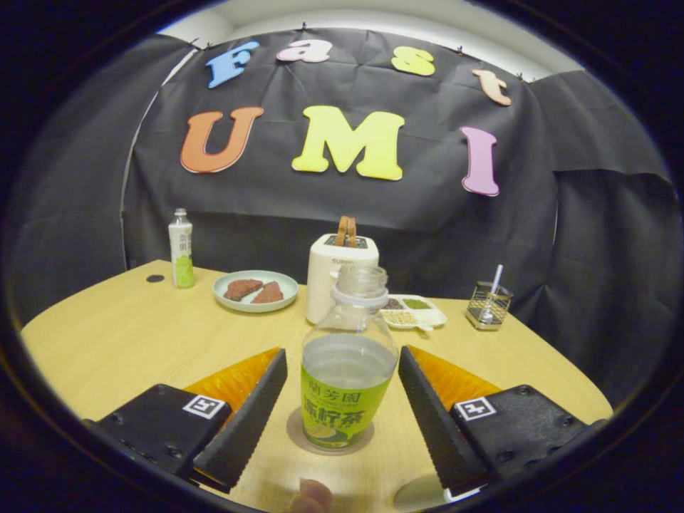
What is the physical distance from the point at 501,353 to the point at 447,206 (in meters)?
0.511

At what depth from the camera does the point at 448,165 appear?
0.627 meters

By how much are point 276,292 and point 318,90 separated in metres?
0.762

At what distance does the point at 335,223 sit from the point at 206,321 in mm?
456

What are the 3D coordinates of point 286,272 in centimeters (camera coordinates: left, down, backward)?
(16.9, 5.6, -68.7)

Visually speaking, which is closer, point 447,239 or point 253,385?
point 253,385

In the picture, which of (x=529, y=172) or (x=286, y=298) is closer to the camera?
(x=286, y=298)

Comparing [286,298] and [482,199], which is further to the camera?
[482,199]

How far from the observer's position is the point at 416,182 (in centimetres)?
64.0

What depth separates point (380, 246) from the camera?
2.205ft

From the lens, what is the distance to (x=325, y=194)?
650 mm

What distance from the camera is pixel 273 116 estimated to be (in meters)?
0.602

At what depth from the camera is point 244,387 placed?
0.090 metres

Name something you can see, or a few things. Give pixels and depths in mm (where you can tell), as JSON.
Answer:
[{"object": "round coaster", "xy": [361, 440]}, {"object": "wire holder", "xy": [488, 305]}, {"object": "pale green plate", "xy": [255, 291], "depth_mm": 524}, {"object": "small capped bottle", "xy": [181, 248], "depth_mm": 452}, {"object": "wooden table", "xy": [120, 342]}, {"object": "divided snack tray", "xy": [416, 313], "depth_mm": 467}]

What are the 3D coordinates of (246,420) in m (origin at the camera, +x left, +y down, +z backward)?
(0.042, 0.079, -0.066)

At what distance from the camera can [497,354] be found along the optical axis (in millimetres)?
317

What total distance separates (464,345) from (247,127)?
0.917 meters

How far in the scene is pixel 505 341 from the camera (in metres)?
0.359
